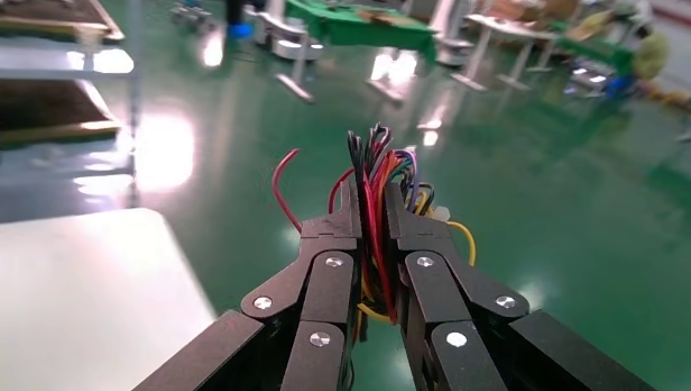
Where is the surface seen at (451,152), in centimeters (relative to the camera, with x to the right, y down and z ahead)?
(77.4, -31.7, 359.2)

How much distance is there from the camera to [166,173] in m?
2.472

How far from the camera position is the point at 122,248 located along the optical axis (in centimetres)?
97.2

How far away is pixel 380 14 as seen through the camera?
12.400 feet

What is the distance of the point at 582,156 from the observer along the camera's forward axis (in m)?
4.066

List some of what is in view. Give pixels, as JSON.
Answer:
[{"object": "wires", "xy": [376, 170]}]

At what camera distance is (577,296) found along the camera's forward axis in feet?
8.058

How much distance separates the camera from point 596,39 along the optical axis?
591.7cm

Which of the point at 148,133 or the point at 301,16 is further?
the point at 301,16

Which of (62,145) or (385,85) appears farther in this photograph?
(385,85)

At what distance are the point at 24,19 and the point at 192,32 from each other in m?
3.245

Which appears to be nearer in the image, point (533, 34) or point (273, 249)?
point (273, 249)

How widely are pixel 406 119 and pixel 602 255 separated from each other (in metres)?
1.764

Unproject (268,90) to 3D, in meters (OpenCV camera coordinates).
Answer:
(-0.588, -0.801, 3.726)

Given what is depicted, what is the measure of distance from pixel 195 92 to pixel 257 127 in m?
0.641

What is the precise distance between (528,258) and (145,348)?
2.276 m

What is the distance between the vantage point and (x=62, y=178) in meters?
1.579

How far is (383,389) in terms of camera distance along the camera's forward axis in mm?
1651
